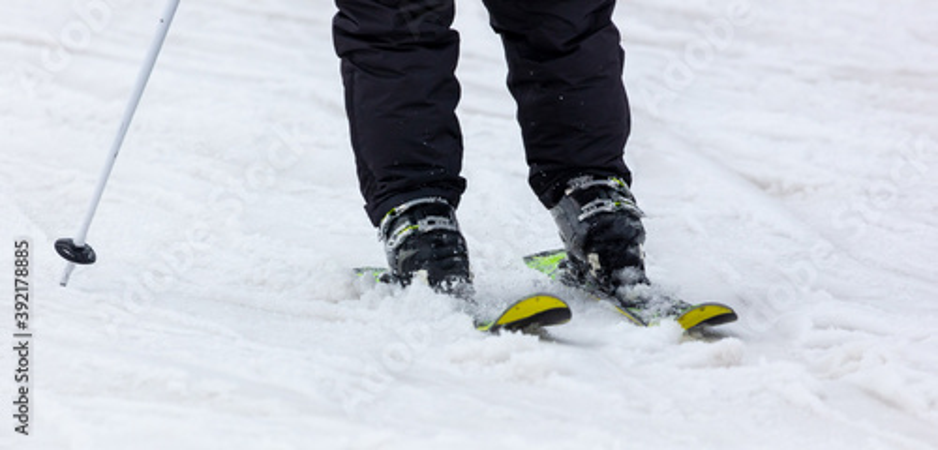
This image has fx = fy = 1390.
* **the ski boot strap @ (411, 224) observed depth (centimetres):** 236.0
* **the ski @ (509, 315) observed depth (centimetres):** 219.7
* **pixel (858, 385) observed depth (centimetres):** 211.7
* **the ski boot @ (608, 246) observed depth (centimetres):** 244.4
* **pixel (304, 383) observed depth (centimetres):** 200.5
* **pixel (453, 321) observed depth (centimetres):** 227.4
